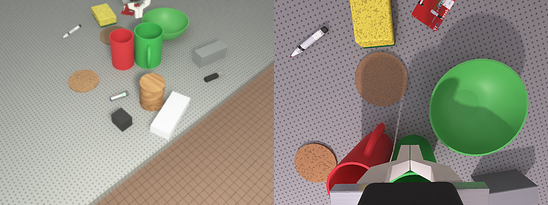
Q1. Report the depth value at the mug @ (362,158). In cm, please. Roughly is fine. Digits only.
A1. 15

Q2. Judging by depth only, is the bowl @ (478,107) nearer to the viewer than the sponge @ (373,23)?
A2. nope

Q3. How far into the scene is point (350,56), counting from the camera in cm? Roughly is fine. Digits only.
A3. 22

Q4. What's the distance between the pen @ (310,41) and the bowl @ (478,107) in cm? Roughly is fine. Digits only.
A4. 34

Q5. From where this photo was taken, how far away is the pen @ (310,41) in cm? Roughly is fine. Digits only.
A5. 21

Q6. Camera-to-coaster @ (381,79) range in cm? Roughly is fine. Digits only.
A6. 22

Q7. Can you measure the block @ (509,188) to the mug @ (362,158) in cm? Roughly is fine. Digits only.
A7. 26

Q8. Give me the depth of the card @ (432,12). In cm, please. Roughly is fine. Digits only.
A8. 21

